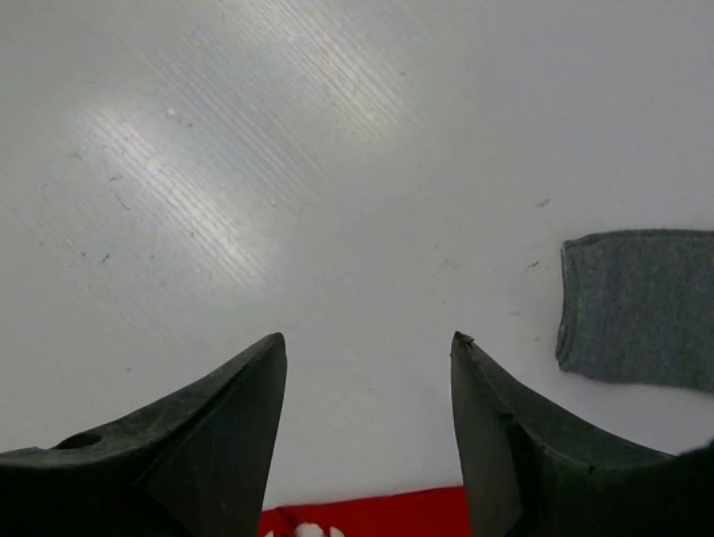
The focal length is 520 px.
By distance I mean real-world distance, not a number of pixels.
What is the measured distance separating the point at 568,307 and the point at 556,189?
0.223ft

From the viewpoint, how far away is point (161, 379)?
13.71 inches

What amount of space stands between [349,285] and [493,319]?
0.290ft

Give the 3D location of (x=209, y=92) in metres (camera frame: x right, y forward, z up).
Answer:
(-0.091, 0.329, 0.108)

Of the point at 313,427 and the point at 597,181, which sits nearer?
the point at 597,181

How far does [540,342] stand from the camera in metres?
0.30

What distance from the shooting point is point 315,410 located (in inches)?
13.00

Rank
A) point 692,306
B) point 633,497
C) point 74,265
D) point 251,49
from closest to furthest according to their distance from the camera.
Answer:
point 633,497 < point 692,306 < point 251,49 < point 74,265

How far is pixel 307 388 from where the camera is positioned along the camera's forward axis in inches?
13.00

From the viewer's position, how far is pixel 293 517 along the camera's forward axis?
1.081ft

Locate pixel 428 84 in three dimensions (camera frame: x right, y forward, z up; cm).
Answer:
(4.1, 30.4, 10.6)

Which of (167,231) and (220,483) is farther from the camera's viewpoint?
(167,231)

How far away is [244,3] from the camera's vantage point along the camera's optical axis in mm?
321

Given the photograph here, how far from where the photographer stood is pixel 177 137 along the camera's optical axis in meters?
0.34

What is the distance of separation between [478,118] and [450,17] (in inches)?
2.34

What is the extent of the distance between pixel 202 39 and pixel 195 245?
12.6 centimetres

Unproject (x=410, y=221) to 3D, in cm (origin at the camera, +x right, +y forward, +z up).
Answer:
(3.2, 31.1, 2.8)

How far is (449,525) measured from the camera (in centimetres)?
31.1

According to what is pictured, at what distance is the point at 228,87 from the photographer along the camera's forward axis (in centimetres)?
32.6

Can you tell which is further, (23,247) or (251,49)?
(23,247)

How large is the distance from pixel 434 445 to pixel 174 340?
0.18m

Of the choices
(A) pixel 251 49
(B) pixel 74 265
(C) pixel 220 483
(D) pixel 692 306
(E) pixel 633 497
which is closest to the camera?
(E) pixel 633 497

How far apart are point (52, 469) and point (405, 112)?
287mm
